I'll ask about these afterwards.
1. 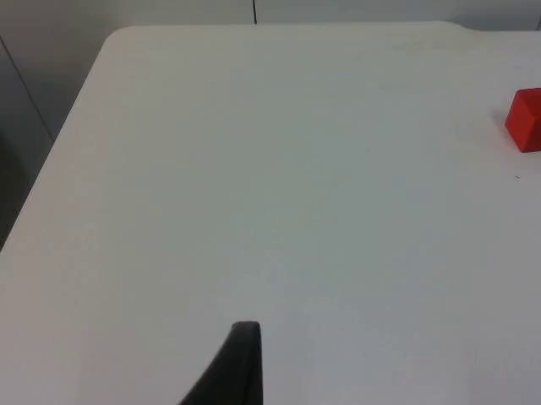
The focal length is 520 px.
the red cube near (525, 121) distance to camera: 53 cm.
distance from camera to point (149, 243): 49 cm.
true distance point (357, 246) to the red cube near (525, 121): 23 cm.
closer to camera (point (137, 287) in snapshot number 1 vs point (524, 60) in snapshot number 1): Point (137, 287) in snapshot number 1.
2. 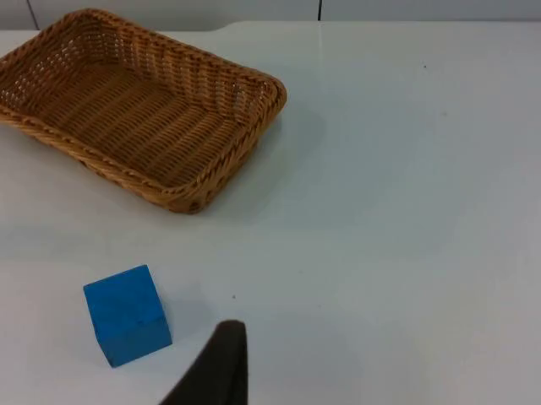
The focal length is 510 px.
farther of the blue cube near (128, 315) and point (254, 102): Point (254, 102).
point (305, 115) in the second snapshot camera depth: 60 cm.
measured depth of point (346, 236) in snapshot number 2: 49 cm.
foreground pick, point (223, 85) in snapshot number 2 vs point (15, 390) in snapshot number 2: Point (15, 390) in snapshot number 2.
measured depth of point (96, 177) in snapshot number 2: 53 cm.
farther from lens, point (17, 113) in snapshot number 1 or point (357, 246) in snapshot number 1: Point (17, 113) in snapshot number 1.
